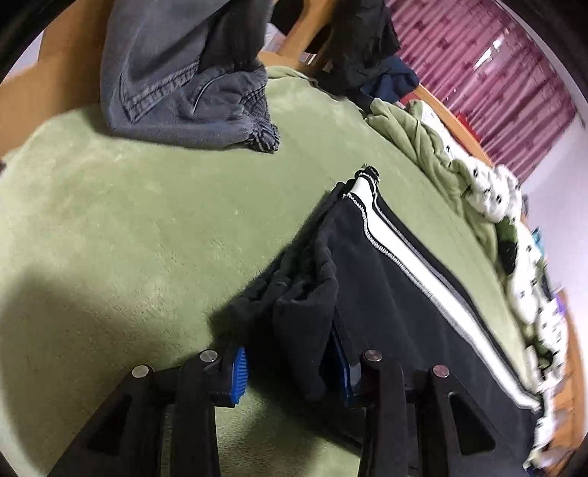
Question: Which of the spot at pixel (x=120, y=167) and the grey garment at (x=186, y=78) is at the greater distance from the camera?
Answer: the grey garment at (x=186, y=78)

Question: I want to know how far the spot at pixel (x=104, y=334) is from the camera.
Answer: 0.067 meters

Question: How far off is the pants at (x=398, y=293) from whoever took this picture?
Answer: 0.181 meters

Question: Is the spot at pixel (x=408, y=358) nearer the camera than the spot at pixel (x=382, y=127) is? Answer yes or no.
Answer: yes

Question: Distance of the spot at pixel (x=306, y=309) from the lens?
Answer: 0.091 meters

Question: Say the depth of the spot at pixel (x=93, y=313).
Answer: 0.068 meters

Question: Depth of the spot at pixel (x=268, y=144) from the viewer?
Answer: 0.201 meters

